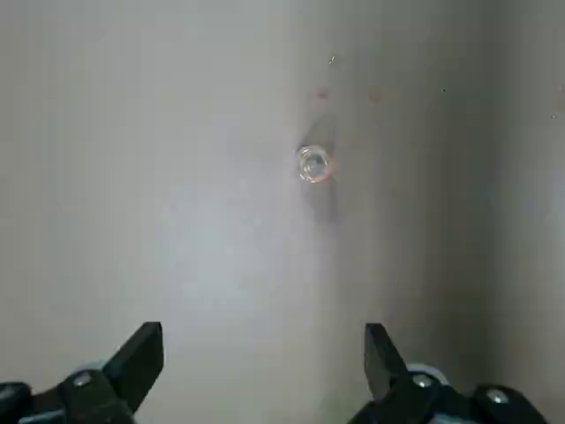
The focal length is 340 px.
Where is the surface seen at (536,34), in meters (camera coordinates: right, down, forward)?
(0.389, -0.281, 0.525)

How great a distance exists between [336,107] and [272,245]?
0.247m

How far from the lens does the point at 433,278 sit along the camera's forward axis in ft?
1.948

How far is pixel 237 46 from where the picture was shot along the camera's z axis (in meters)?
0.523

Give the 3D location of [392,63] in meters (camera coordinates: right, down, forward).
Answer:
(0.169, -0.239, 0.530)

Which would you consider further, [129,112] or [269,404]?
[269,404]

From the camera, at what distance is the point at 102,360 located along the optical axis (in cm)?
61.1

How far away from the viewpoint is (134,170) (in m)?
0.553

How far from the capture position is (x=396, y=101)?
54.0cm

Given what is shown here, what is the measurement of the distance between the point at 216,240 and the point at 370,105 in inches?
13.08

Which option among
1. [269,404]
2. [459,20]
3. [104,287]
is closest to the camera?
[459,20]

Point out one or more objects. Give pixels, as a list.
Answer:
- glass bottle [313, 165]

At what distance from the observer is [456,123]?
1.795ft

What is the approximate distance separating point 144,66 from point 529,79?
0.604m

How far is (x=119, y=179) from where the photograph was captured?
1.824ft

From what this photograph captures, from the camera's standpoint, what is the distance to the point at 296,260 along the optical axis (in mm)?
584

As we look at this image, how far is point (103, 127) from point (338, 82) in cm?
37.8

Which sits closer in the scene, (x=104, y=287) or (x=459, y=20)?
(x=459, y=20)
